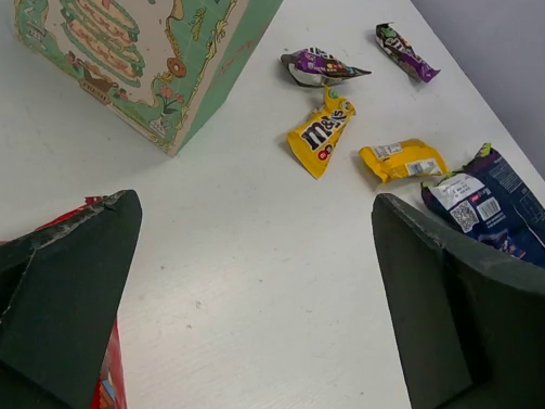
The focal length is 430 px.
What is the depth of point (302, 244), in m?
0.452
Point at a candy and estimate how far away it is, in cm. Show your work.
Pixel: (312, 67)
Endpoints: (325, 52), (325, 85)
Span in pixels = 85 - 52 = 33 px
Actual span ≈ 4.4 cm
Distance = focal length × actual span / span in pixels = 430 × 4.4 / 33 = 57.3 cm
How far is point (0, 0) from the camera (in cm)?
44.6
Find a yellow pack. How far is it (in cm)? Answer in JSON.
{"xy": [403, 160], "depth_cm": 54.4}
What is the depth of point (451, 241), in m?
0.096
